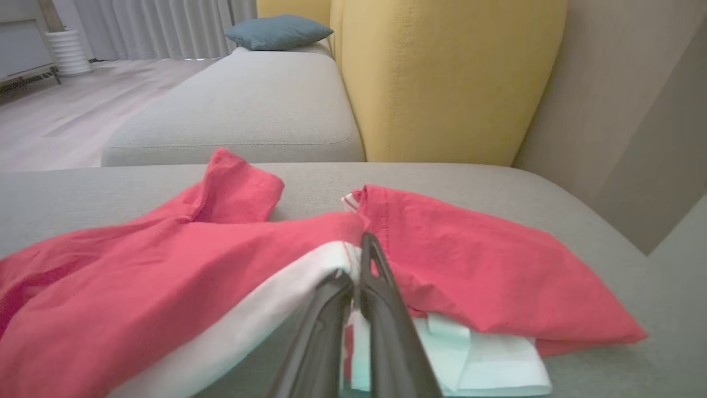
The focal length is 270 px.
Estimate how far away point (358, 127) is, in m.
0.70
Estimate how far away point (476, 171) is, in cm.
43.9
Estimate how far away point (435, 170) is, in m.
0.43
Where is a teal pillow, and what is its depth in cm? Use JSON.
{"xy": [285, 32], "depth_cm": 141.5}
